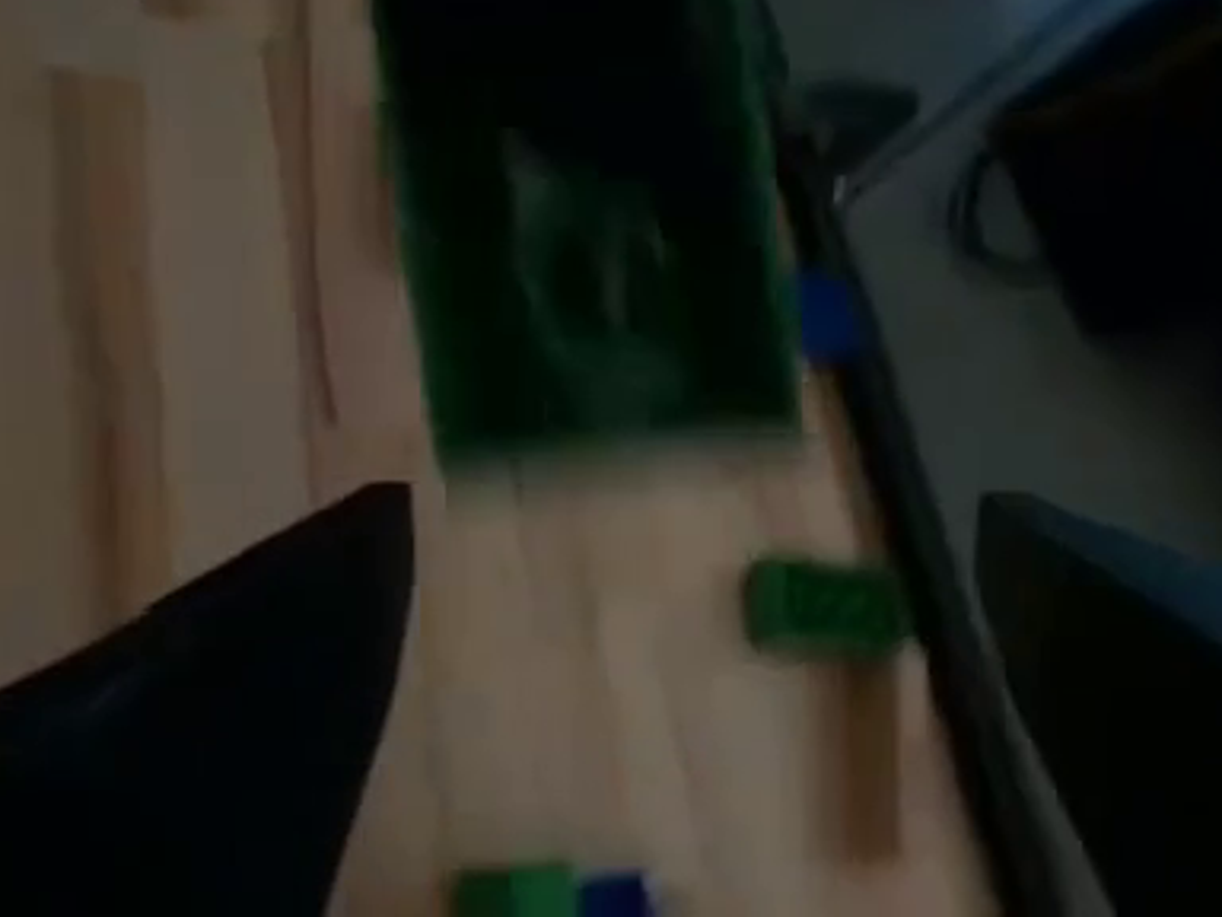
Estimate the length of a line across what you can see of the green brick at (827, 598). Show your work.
True size ≈ 3.4 cm
Endpoints: (827, 565), (827, 657)
Size in pixels = 657 - 565 = 92 px
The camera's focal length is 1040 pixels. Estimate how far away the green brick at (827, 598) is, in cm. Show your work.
Depth = focal length · true size / size in pixels = 1040 · 3.4 / 92 = 38.4 cm
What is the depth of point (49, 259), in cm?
30.9
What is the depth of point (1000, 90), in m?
2.514
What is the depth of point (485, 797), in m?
0.312
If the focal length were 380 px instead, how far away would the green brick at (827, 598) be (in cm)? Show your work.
Depth = focal length · true size / size in pixels = 380 · 3.4 / 92 = 14.0 cm
